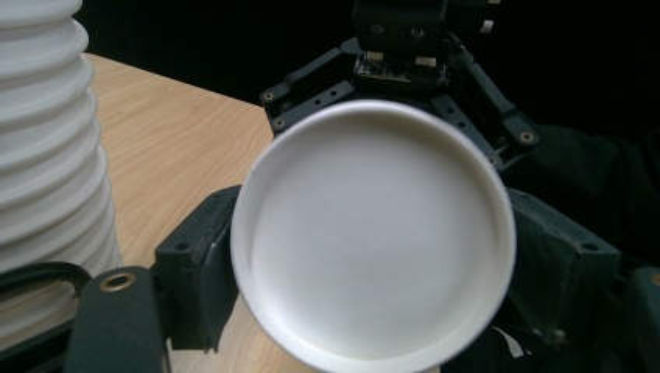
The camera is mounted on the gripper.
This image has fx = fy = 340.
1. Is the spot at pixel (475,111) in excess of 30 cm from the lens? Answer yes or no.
No
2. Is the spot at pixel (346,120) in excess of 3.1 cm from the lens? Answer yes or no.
Yes
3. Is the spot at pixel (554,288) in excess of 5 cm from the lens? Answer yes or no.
Yes
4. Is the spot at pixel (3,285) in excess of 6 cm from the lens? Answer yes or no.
Yes
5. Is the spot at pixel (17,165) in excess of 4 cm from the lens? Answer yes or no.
Yes
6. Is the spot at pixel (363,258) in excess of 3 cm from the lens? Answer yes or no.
Yes
